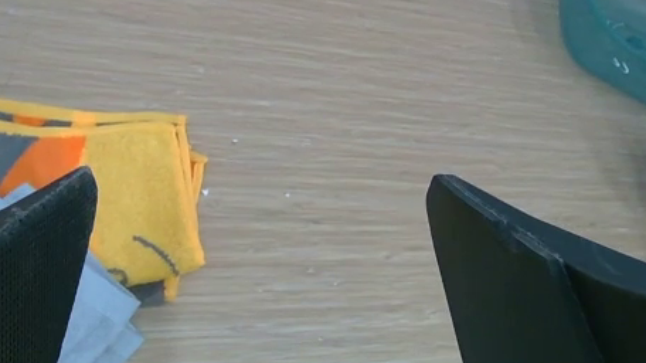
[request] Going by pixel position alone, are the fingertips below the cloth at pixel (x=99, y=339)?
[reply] No.
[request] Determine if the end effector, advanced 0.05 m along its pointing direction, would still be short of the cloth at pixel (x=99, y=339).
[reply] No.
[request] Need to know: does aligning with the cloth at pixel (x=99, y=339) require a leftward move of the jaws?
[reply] Yes.
